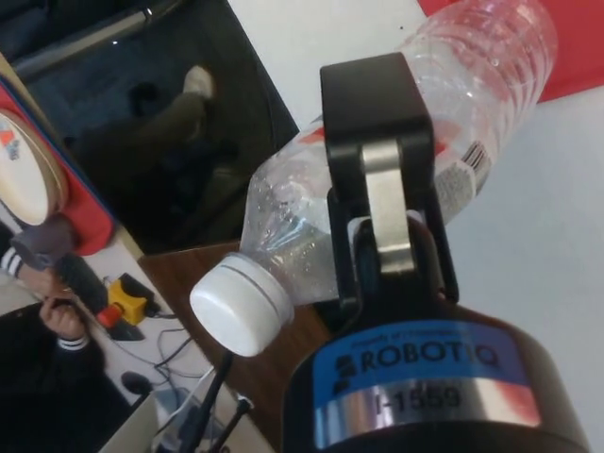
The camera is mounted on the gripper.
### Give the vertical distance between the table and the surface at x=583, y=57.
Its height is 0.0 centimetres.

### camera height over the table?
It's 43.1 centimetres up.

